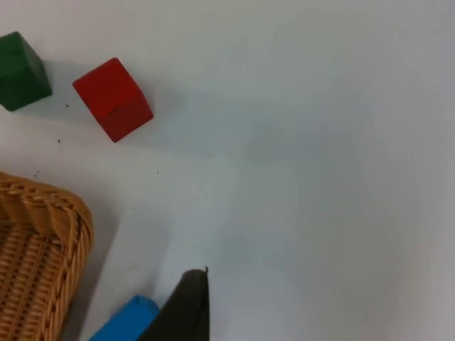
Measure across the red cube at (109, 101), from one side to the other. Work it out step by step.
True size ≈ 4.8 cm
Edges: (92, 113), (136, 84)
Size in pixels = √((136 - 92)² + (113 - 84)²) = 53 px
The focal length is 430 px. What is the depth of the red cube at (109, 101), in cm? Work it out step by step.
Distance = focal length · true size / size in pixels = 430 · 4.8 / 53 = 38.9 cm
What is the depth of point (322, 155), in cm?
41.5
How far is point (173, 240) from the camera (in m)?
0.396
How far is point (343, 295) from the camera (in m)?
0.367
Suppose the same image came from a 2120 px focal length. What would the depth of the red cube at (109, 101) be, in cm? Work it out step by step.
Distance = focal length · true size / size in pixels = 2120 · 4.8 / 53 = 192.0 cm
